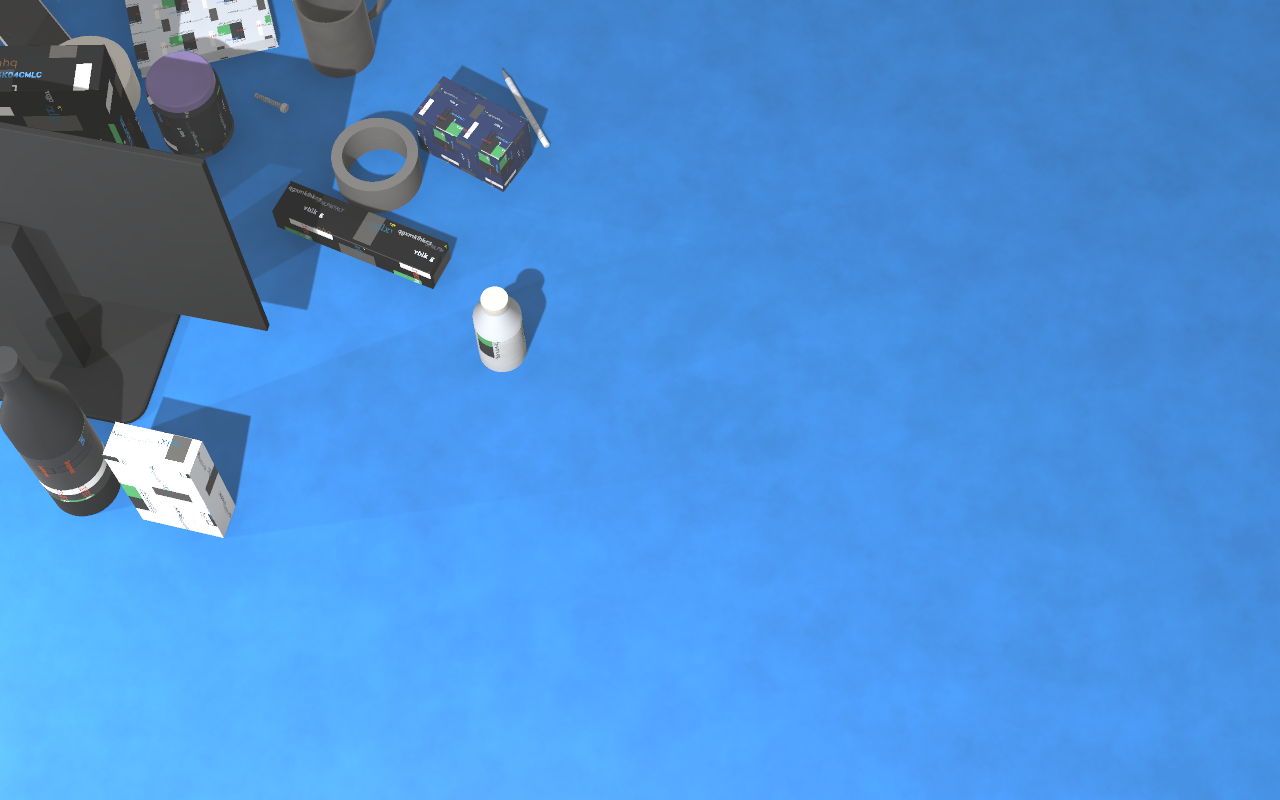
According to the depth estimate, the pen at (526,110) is 2.34 meters from the camera.
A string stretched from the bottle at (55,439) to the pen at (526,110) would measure 0.71 meters.
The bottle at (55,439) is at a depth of 1.96 meters.
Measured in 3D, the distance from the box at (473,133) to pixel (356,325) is 0.26 meters.
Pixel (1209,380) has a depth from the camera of 2.18 meters.
